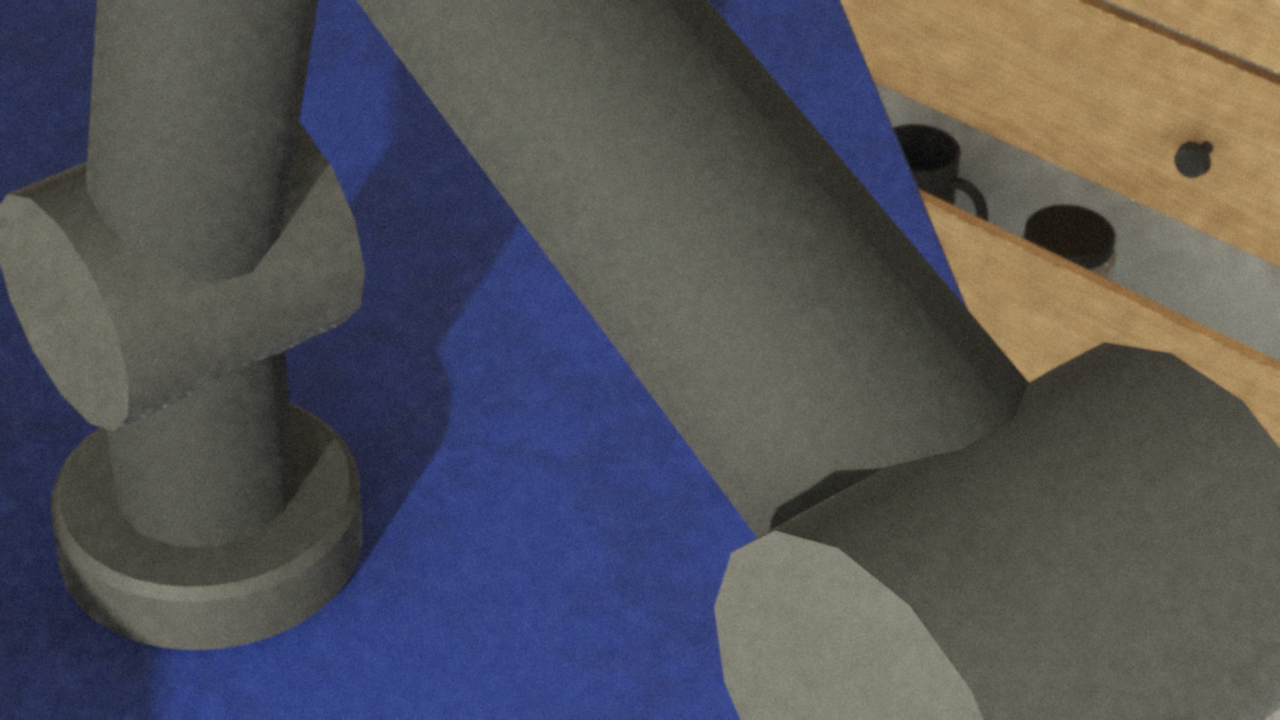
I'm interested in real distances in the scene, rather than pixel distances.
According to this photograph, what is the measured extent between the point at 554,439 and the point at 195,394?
0.667ft

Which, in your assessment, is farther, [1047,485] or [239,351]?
[239,351]

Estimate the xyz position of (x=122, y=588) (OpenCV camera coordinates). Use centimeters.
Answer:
(-20.0, 8.8, 103.0)

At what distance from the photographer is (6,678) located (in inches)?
40.77

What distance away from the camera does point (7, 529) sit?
43.24 inches

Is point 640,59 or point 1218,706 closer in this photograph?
point 1218,706

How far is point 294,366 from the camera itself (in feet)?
3.876

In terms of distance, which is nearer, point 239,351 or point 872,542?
point 872,542

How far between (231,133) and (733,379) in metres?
0.334

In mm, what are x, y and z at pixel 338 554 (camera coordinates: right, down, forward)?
(-120, 77, 1058)

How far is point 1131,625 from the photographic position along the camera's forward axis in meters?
0.553

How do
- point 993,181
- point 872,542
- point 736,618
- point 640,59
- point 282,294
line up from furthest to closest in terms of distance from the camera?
point 993,181 > point 282,294 > point 640,59 > point 736,618 > point 872,542

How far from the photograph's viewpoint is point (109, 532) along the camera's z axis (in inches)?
41.29

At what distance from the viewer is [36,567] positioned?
42.60 inches

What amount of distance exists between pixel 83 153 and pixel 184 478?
32.9cm

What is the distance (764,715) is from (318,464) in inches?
19.98

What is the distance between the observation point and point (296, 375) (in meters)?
1.177

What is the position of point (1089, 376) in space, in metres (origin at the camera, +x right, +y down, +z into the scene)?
(0.101, 0.004, 0.598)

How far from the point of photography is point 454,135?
131.8 cm

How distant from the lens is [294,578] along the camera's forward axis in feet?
3.410

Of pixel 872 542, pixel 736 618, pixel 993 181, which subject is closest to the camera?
pixel 872 542

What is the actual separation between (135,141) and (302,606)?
0.234m

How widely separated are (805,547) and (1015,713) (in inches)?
2.22
